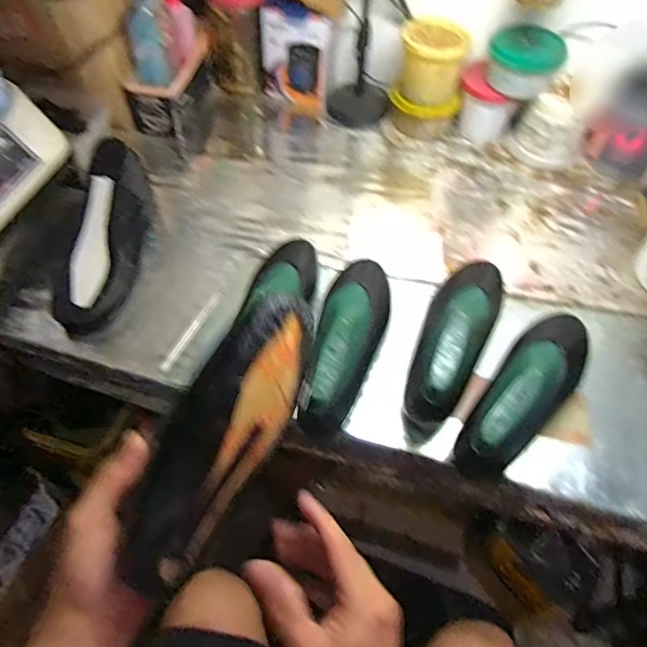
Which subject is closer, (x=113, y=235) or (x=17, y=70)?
(x=113, y=235)

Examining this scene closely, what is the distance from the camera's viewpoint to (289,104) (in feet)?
3.022

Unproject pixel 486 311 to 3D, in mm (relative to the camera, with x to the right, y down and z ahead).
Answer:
(187, -14, 596)

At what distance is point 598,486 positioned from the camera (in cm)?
55.3

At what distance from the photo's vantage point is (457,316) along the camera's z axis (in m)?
0.537

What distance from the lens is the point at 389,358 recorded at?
64.2cm

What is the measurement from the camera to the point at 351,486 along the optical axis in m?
1.082

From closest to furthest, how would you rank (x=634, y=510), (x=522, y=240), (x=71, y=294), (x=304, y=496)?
1. (x=304, y=496)
2. (x=634, y=510)
3. (x=71, y=294)
4. (x=522, y=240)

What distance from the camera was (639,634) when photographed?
0.920m

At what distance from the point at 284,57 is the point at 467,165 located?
35.1 cm

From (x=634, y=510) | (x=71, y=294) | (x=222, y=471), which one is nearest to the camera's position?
(x=222, y=471)

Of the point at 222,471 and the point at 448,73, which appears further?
the point at 448,73

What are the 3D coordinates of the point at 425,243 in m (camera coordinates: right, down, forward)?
(0.150, -0.117, 0.758)

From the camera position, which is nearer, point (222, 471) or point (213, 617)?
point (222, 471)

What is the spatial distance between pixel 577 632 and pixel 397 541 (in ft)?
1.231

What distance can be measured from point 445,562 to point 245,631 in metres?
0.589

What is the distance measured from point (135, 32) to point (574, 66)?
66.1 centimetres

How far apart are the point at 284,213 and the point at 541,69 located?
1.408 ft

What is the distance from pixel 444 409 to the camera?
21.98 inches

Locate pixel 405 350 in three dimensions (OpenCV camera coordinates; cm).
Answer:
(10.2, 3.4, 64.4)

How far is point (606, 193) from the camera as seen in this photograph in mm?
815

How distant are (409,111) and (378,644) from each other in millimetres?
741

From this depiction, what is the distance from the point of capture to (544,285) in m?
0.700
